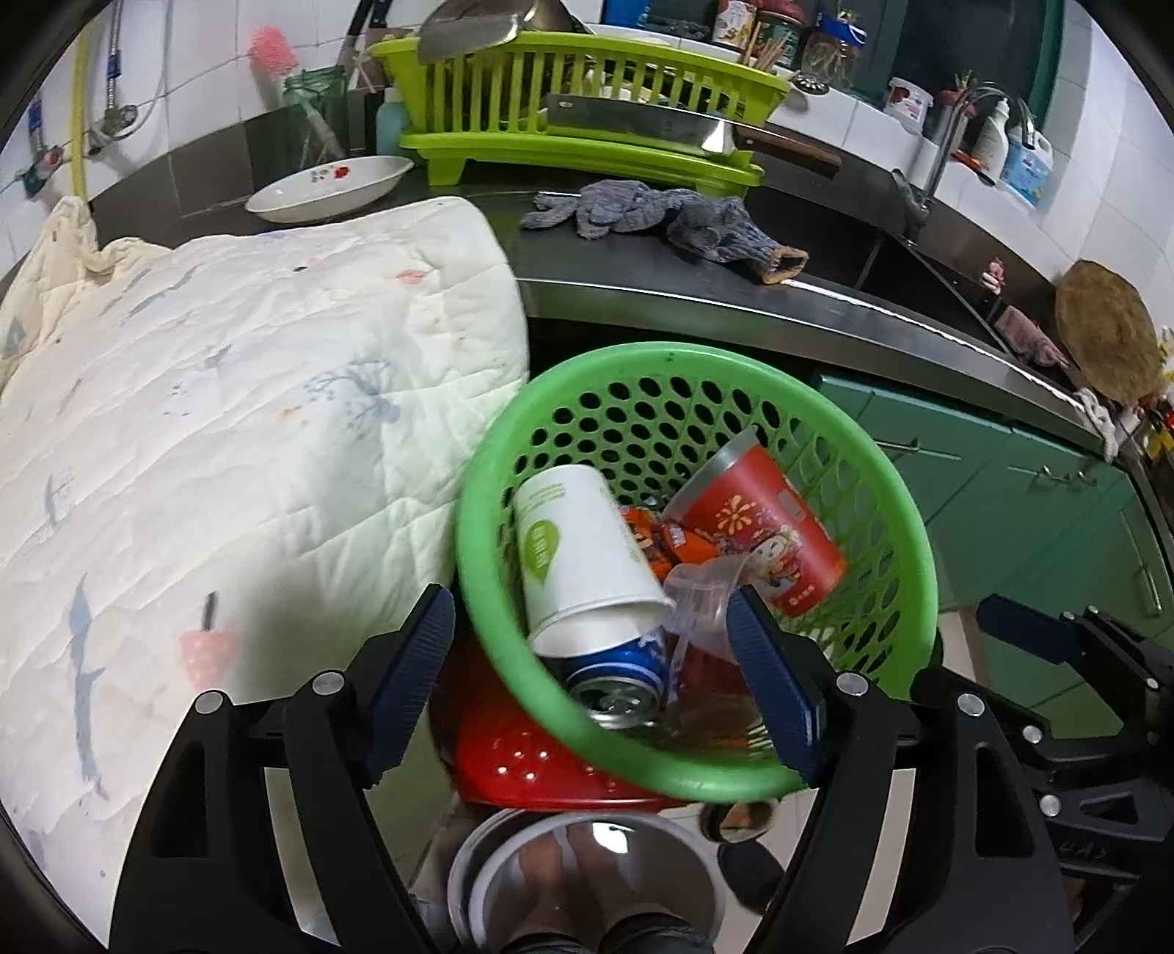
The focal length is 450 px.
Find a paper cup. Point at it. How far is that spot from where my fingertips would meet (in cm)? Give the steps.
Where the fingertips would meet: at (589, 592), depth ≈ 13.1 cm
Paper cup: at (580, 558), depth ≈ 19.7 cm
Ahead = object depth - fingertip depth = 19.7 - 13.1 = 6.6 cm
Right of the fingertips ≈ -0.4 cm
Down from the fingertips ≈ 0.3 cm
Distance = sqrt(ahead^2 + right^2 + down^2) = sqrt(6.6^2 + (-0.4)^2 + 0.3^2) = 6.6 cm
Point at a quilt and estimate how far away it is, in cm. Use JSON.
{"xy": [221, 456], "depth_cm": 14.8}
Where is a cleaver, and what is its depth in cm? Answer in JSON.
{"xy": [646, 125], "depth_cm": 33.9}
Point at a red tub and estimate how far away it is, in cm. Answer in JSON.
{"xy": [764, 533], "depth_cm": 26.1}
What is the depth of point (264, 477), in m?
0.148
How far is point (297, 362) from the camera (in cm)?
18.6
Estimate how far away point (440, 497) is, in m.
0.255
